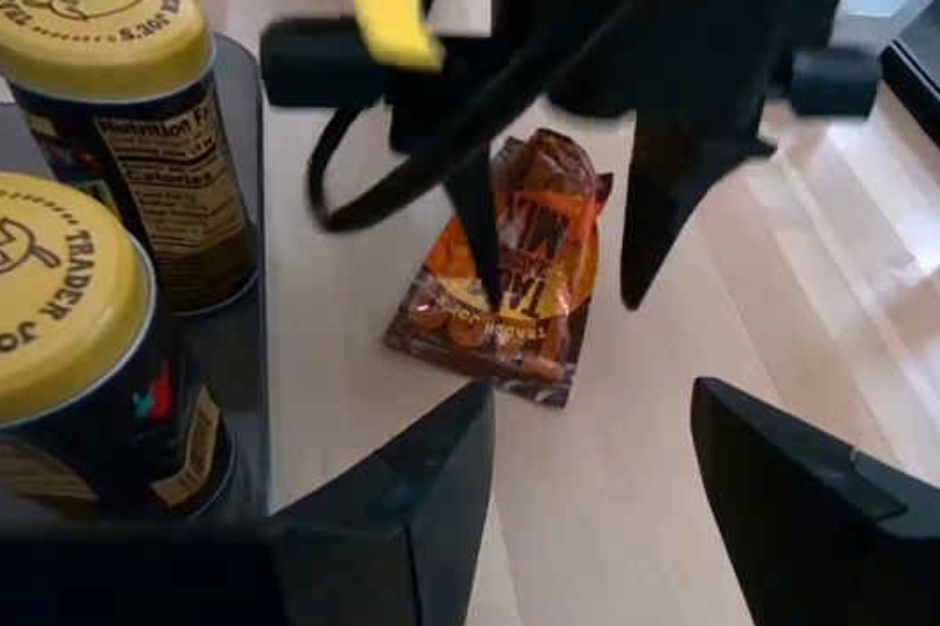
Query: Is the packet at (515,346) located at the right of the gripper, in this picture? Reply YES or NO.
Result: NO
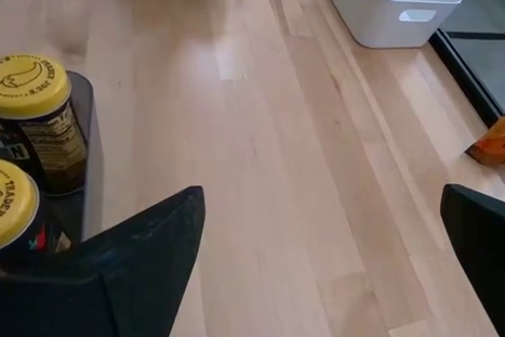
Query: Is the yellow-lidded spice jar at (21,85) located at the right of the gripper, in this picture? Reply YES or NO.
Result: NO
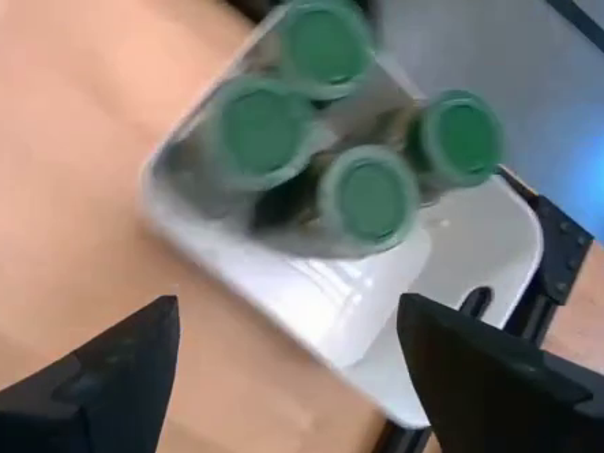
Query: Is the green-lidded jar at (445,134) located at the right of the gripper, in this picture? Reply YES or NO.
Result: YES
